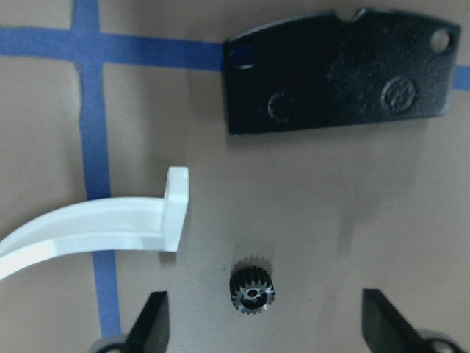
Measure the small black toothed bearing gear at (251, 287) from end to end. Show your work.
Real size ≈ 2.3 cm
Edge pixels: (246, 267), (257, 312)
Apparent size = √((257 − 246)² + (312 − 267)²) = 46 px
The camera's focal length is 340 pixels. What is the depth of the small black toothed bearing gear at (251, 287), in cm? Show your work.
Depth = focal length × real size / apparent size = 340 × 2.3 / 46 = 17.0 cm
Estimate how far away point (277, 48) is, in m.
0.120
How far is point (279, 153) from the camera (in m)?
0.148
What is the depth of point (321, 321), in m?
0.194
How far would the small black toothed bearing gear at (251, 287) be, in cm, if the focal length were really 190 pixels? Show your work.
Depth = focal length × real size / apparent size = 190 × 2.3 / 46 = 9.5 cm
